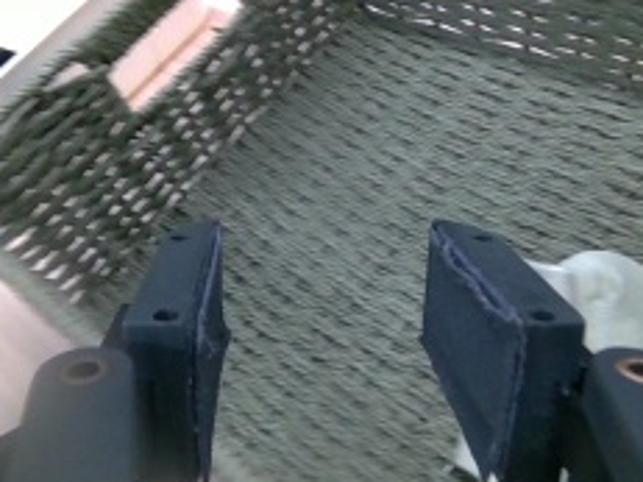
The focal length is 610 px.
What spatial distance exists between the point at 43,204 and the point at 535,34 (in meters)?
0.257

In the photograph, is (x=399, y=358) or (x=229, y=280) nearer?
(x=399, y=358)

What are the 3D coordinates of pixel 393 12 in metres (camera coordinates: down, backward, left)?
(-0.137, -0.364, -0.042)

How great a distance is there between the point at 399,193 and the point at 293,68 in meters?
0.107

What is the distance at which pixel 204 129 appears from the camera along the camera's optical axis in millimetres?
314

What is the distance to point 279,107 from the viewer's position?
1.141 ft

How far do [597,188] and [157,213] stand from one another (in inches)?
8.37

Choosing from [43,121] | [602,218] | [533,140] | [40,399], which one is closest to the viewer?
[40,399]

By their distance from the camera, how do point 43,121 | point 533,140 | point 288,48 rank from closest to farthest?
point 43,121
point 533,140
point 288,48

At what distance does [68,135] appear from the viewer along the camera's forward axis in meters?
0.246

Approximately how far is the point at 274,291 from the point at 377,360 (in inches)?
2.35

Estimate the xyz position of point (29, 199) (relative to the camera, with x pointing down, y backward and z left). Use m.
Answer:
(-0.018, -0.246, 0.124)

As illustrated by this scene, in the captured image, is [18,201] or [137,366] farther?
[18,201]

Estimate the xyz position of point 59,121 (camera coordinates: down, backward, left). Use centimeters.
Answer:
(-5.0, -24.1, 10.9)

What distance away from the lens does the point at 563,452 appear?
0.078 m

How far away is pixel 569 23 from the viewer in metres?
0.300

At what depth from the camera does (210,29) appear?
0.407 metres

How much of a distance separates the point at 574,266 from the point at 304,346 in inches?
4.51

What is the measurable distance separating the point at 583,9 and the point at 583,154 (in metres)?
0.068

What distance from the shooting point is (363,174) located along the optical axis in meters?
0.311

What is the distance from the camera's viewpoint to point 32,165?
24.0 cm

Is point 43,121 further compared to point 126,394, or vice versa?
point 43,121

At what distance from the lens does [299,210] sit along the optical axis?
0.306 metres
